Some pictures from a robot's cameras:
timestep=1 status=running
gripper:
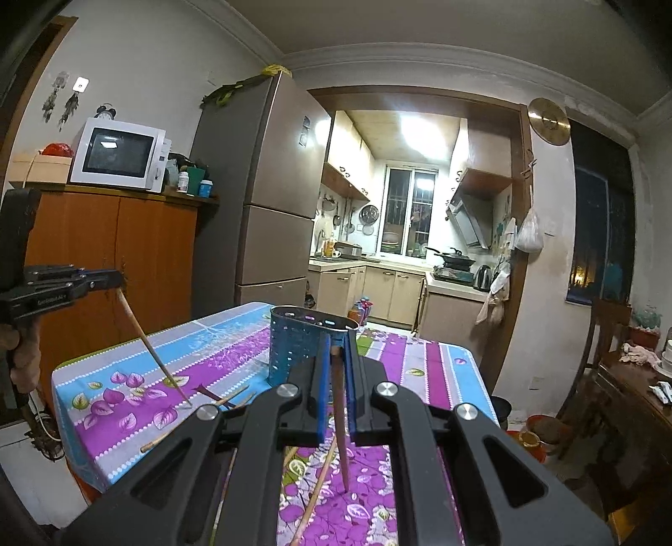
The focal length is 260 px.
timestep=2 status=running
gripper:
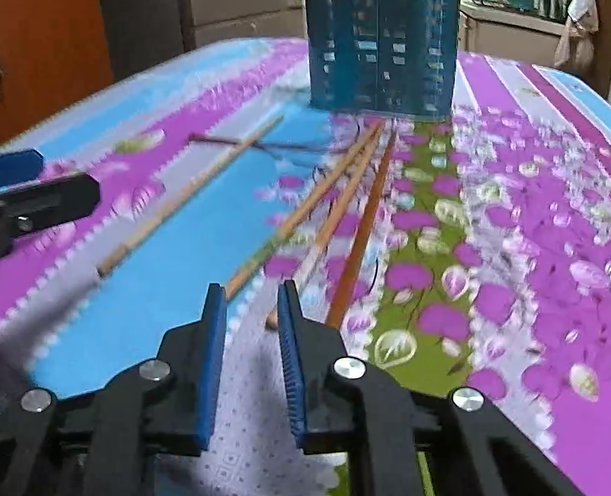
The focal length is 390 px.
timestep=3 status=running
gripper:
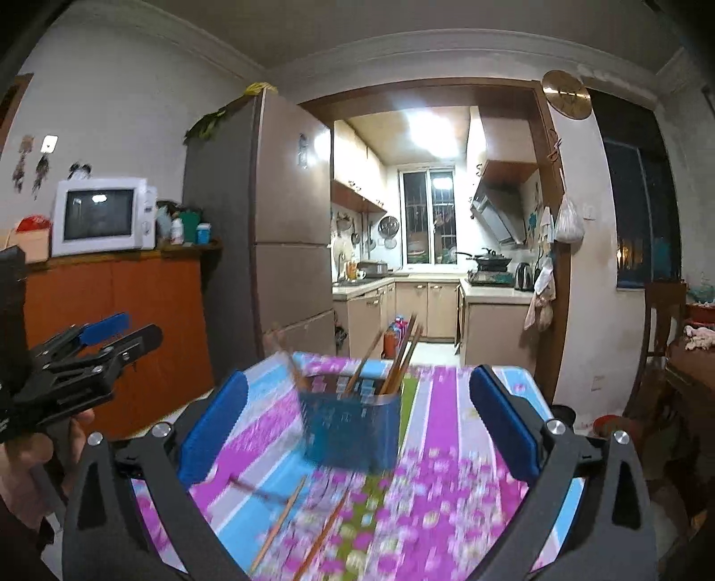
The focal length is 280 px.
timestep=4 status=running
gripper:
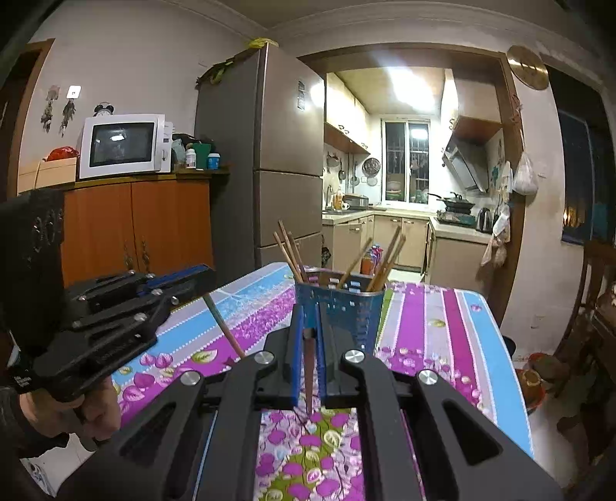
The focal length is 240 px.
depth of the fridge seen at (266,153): 38.6 inches
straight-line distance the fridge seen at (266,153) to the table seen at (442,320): 36.8 inches
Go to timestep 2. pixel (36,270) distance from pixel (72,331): 2.5 inches
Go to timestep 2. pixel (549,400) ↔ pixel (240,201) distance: 8.1 inches
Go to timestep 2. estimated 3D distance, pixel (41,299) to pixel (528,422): 9.2 inches
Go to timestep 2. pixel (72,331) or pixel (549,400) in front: pixel (549,400)
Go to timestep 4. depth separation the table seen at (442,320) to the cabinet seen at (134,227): 9.5 inches
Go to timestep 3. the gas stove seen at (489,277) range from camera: 81.1 inches
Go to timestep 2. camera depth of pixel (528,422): 4.8 inches
